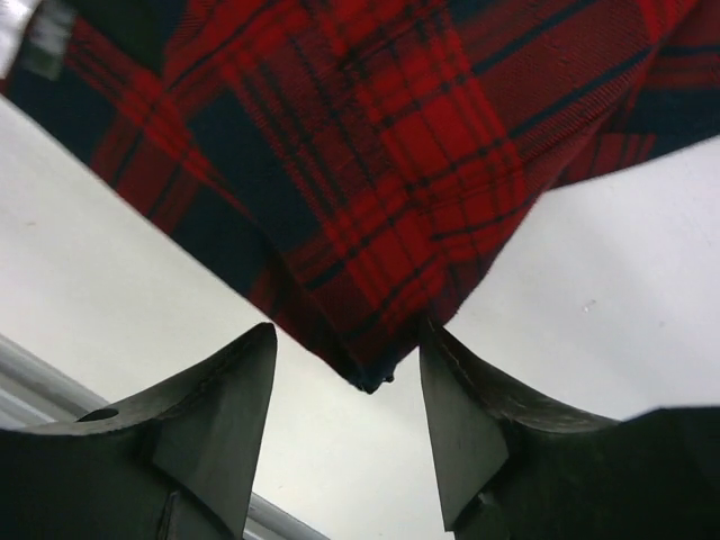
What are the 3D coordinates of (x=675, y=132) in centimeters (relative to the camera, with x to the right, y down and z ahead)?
(11.2, -5.0, 15.7)

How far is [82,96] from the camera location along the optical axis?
16.7cm

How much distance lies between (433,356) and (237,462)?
0.057 meters

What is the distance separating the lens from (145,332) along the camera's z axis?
0.774 feet

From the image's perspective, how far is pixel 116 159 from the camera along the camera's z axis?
0.177 metres

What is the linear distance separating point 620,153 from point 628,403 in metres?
0.147

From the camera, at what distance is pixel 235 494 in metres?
0.104

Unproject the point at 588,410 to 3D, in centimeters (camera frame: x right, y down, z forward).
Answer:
(12.6, 7.6, 24.5)

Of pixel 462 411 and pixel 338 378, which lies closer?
pixel 462 411

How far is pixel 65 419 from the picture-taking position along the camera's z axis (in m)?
0.273

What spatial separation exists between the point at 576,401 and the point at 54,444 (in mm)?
253

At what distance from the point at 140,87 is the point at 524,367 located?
0.714 ft

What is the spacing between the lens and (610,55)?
0.435 feet

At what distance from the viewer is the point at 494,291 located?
0.211 metres

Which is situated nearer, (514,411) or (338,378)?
(514,411)

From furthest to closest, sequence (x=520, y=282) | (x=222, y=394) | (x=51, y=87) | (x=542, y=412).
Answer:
(x=520, y=282) > (x=51, y=87) > (x=222, y=394) > (x=542, y=412)

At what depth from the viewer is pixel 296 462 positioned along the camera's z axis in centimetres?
28.0
